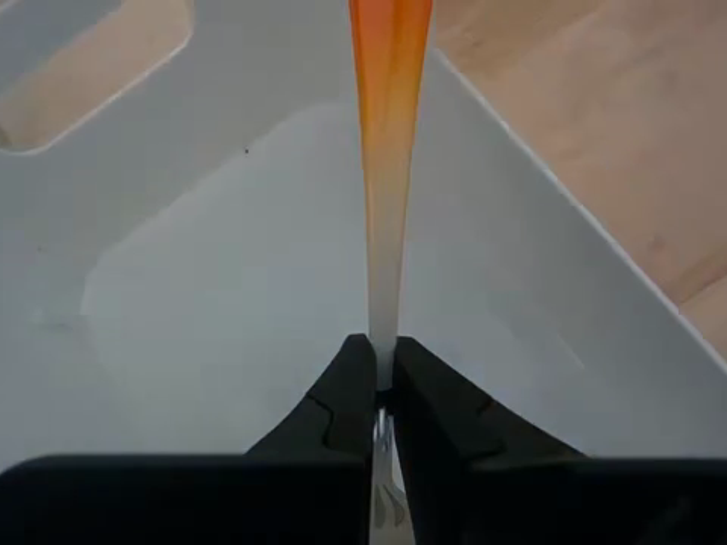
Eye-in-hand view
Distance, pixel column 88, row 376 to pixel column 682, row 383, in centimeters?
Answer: 18.0cm
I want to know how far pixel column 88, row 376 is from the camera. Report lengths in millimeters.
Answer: 158mm
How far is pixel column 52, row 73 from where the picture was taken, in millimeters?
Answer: 187mm
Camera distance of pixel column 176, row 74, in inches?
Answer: 7.1in
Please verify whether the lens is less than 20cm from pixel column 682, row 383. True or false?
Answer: true
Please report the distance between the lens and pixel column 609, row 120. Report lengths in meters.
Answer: 0.154m
